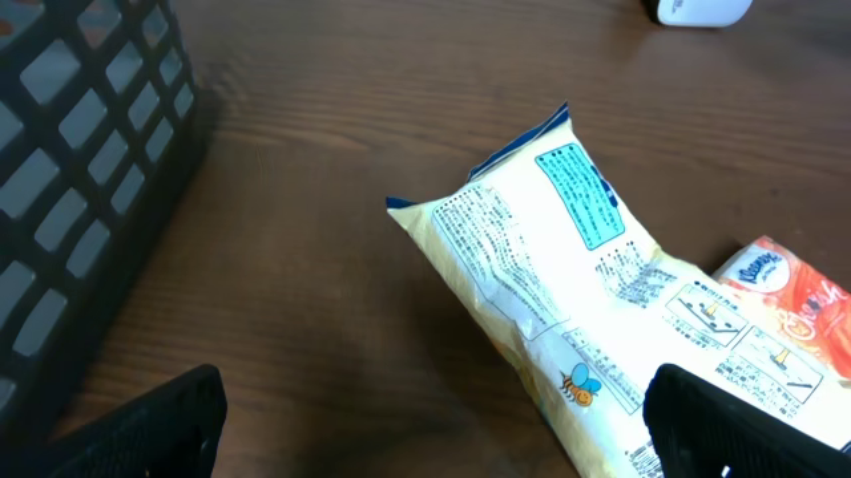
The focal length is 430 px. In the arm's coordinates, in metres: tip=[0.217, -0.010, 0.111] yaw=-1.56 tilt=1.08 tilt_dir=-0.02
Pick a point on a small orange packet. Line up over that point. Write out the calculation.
Small orange packet: pixel (786, 286)
Where the gripper would land: (412, 468)
Gap right in the image ≈ 0.192 m
Gap up in the image ≈ 0.082 m
Image right, in the arm's axes = (cos(yaw), sin(yaw)) = (cos(-1.56), sin(-1.56)) = (0.011, -1.000)
Image up, in the arm's axes = (-sin(yaw), cos(yaw)) = (1.000, 0.011)
Move = gap right * image right + gap up * image up = 0.192 * (0.011, -1.000) + 0.082 * (1.000, 0.011) = (0.084, -0.191) m
Goal = tip + move = (0.217, -0.010) + (0.084, -0.191) = (0.301, -0.201) m
Distance to move = sqrt(0.084^2 + (-0.191)^2) = 0.209 m
Lined up to begin with (within 0.02 m)? 0.209 >= 0.02, so no
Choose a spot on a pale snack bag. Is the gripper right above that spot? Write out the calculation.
Pale snack bag: pixel (573, 266)
Where the gripper would land: (412, 468)
Gap right in the image ≈ 0.075 m
Gap up in the image ≈ 0.083 m
Image right, in the arm's axes = (cos(yaw), sin(yaw)) = (cos(-1.56), sin(-1.56)) = (0.011, -1.000)
Image up, in the arm's axes = (-sin(yaw), cos(yaw)) = (1.000, 0.011)
Move = gap right * image right + gap up * image up = 0.075 * (0.011, -1.000) + 0.083 * (1.000, 0.011) = (0.084, -0.074) m
Goal = tip + move = (0.217, -0.010) + (0.084, -0.074) = (0.301, -0.084) m
Distance to move = sqrt(0.084^2 + (-0.074)^2) = 0.112 m
Lined up (within 0.02 m)? 0.112 >= 0.02, so no
